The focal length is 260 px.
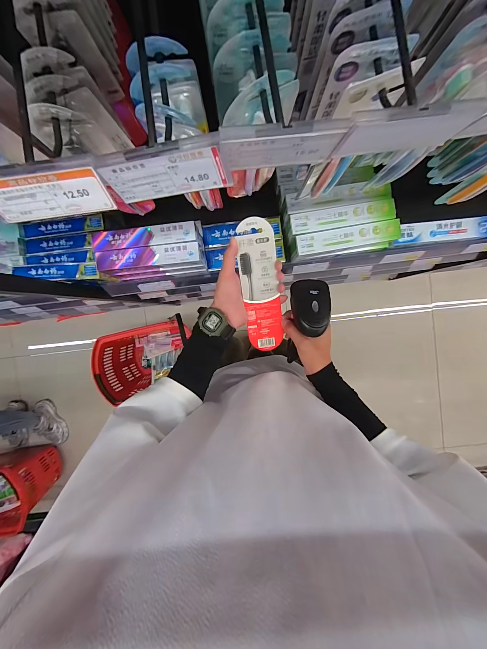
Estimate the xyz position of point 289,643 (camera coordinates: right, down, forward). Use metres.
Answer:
(0.025, 0.175, 0.142)

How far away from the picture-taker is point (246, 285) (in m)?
0.434

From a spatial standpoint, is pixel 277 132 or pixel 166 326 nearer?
pixel 277 132

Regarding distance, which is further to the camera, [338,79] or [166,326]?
[166,326]

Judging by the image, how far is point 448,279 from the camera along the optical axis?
1.374 meters

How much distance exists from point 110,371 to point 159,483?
1.080 metres

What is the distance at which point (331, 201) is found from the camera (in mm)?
564

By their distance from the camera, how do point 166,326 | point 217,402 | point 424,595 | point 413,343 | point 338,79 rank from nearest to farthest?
1. point 424,595
2. point 338,79
3. point 217,402
4. point 166,326
5. point 413,343

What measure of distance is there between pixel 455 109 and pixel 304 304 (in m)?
0.260

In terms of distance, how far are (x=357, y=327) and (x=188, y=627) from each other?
2173 mm

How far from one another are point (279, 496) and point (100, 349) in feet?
3.619

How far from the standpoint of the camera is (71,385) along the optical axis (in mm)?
1625

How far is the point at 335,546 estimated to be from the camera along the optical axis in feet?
0.616

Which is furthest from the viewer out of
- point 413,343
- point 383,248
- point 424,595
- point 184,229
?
point 413,343

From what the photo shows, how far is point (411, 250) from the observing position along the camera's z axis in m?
0.649

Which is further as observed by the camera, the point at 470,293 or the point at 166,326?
the point at 470,293

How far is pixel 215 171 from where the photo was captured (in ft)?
0.685

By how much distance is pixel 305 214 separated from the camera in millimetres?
564

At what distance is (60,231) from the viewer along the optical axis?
0.594 metres

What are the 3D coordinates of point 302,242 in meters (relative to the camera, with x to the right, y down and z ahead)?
(0.129, -0.180, 0.570)

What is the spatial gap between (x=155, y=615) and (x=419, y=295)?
66.93 inches

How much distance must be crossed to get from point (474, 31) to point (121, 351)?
139.2cm

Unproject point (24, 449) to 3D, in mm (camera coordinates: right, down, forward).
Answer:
(-1242, 710, 1477)
